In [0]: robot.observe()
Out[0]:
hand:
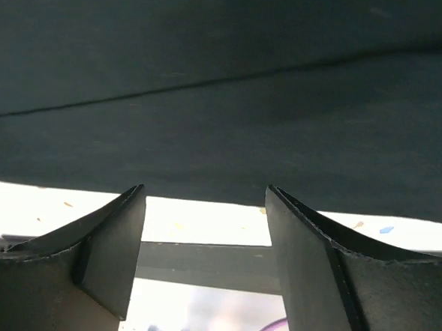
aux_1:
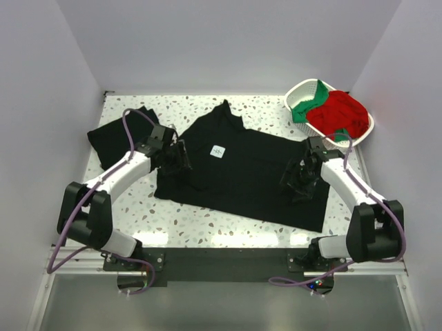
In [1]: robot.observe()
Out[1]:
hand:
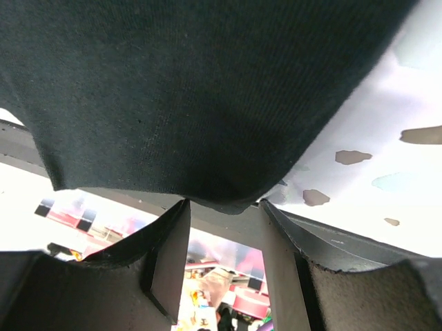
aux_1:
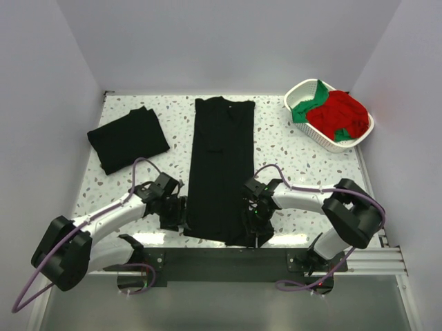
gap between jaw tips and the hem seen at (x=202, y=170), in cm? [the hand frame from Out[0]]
8.9 cm
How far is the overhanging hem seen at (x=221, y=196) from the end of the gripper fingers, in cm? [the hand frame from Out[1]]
4.5 cm
